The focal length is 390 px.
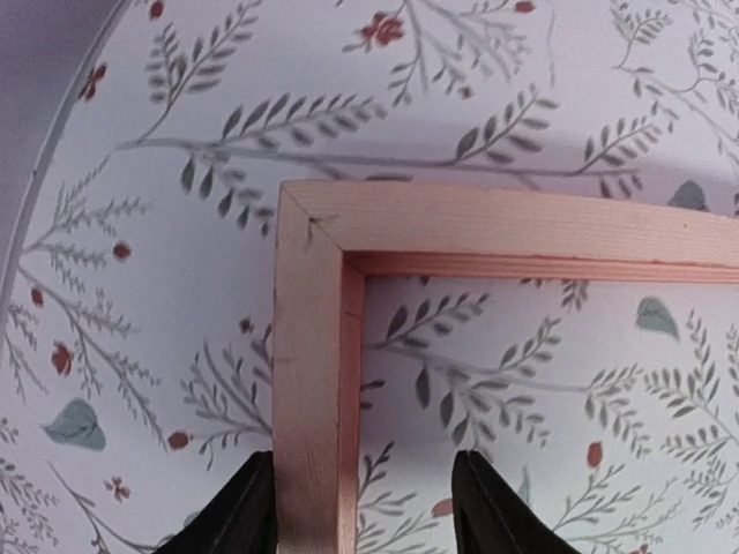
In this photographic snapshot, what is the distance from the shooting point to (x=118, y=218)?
0.107m

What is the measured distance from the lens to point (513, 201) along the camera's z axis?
75 mm

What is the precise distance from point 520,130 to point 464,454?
9.1 cm

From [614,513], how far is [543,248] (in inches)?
4.19

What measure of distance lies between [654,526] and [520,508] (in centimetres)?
10.1

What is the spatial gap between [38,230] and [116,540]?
12.0cm

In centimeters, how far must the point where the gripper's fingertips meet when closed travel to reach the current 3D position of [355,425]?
1.3

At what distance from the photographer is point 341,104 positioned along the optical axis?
106 millimetres

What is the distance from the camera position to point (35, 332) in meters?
0.107

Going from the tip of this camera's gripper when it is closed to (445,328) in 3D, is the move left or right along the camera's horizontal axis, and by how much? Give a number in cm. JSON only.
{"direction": "right", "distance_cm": 2.1}

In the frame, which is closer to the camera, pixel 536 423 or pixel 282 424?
pixel 282 424

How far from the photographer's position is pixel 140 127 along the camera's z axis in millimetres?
108

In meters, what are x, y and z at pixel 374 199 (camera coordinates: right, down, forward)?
(0.002, -0.014, 0.078)

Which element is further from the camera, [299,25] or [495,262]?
[299,25]

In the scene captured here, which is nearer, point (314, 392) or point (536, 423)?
point (314, 392)

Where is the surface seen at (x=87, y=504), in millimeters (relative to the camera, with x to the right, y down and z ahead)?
(-106, 89, 105)

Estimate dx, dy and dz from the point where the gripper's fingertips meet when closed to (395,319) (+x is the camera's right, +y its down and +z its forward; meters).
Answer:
(0.007, -0.039, 0.011)

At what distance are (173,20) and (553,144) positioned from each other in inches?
5.30

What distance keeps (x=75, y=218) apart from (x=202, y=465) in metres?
0.092

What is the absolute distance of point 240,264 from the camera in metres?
0.106

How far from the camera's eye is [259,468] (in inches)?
3.20

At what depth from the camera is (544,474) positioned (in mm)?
102

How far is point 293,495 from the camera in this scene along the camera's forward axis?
0.077 metres

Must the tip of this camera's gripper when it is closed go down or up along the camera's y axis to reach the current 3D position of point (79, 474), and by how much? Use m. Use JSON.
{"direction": "down", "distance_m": 0.024}

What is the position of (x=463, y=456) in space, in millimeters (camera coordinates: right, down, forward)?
(24, 46, 89)
